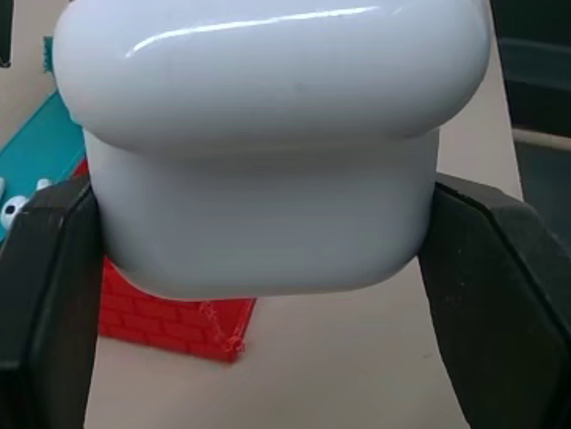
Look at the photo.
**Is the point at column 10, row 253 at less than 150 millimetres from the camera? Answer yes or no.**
yes

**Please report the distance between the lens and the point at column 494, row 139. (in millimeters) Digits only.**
261

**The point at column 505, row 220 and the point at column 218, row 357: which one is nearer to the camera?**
point at column 505, row 220

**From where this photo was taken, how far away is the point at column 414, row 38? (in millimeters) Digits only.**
69

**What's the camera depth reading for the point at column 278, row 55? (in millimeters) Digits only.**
68

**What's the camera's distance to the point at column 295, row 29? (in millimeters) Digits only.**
68

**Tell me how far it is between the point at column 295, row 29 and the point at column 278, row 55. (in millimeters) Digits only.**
4

